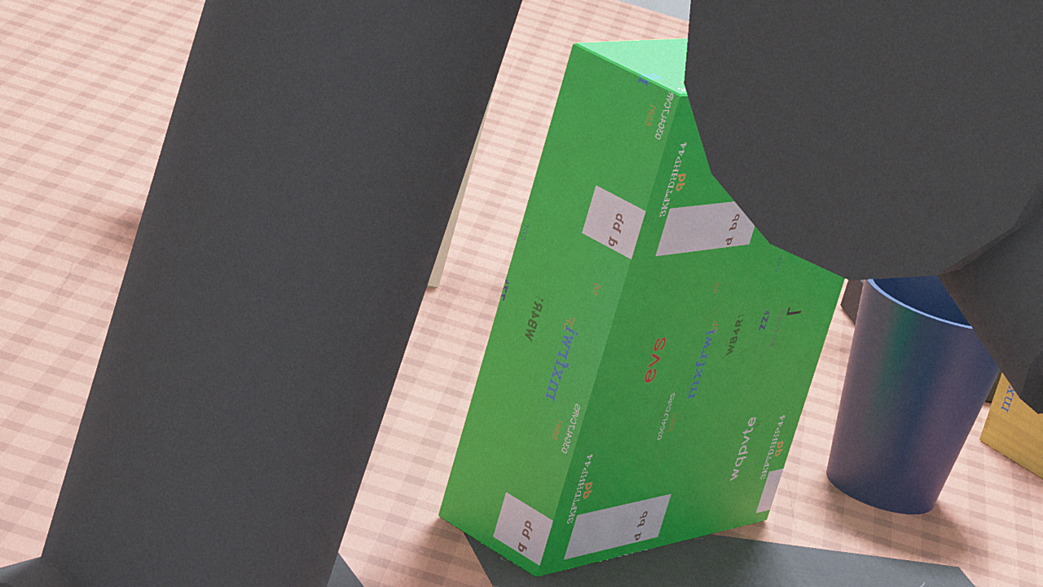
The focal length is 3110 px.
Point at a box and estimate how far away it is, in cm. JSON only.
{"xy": [634, 337], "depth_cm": 126.1}
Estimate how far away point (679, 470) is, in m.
1.332
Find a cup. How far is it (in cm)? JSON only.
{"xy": [907, 395], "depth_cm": 143.7}
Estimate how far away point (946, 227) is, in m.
0.605
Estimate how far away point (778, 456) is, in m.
1.392
